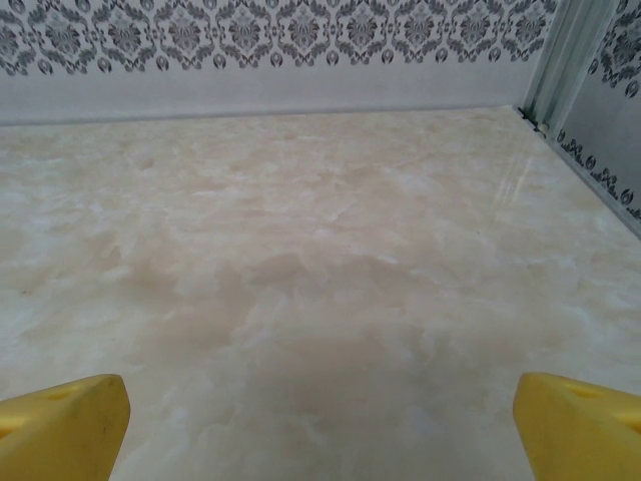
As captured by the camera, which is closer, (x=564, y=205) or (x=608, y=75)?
(x=564, y=205)

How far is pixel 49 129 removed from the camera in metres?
0.391

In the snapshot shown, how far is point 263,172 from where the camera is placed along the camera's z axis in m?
0.335

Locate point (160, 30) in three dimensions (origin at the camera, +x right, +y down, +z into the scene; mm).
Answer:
(-159, -213, 388)

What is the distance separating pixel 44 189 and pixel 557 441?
37.2 centimetres

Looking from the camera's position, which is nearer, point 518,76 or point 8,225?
point 8,225

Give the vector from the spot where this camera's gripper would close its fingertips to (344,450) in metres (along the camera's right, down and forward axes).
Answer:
(0.010, 0.057, 0.082)

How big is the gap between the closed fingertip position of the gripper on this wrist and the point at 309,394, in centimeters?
10.8

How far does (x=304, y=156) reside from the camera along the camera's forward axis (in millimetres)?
353

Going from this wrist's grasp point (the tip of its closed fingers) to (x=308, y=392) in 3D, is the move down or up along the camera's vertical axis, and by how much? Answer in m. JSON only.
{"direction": "down", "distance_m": 0.038}

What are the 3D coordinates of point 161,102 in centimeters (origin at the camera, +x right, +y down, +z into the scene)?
(-17.4, -15.6, 42.9)

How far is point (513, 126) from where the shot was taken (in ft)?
1.299

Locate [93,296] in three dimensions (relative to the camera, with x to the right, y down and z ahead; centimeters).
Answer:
(-13.9, 3.1, 23.9)

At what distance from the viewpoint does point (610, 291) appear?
241 mm

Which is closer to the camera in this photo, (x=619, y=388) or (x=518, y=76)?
(x=619, y=388)

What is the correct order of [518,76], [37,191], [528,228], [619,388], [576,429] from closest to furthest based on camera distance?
[576,429]
[619,388]
[528,228]
[37,191]
[518,76]

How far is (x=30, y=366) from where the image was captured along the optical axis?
204 millimetres

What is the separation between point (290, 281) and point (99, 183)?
0.196 meters

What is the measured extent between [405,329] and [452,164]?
0.183 metres

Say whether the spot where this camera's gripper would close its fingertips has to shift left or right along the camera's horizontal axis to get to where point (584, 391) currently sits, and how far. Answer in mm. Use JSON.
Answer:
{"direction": "right", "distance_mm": 52}

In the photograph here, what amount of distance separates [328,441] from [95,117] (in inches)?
16.49

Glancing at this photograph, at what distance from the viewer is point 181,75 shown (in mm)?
417

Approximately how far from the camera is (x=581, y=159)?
42.3 centimetres

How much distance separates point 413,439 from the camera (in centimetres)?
17.9

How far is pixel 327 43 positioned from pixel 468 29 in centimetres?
15.0

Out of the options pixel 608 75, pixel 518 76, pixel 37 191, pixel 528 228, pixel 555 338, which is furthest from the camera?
pixel 518 76
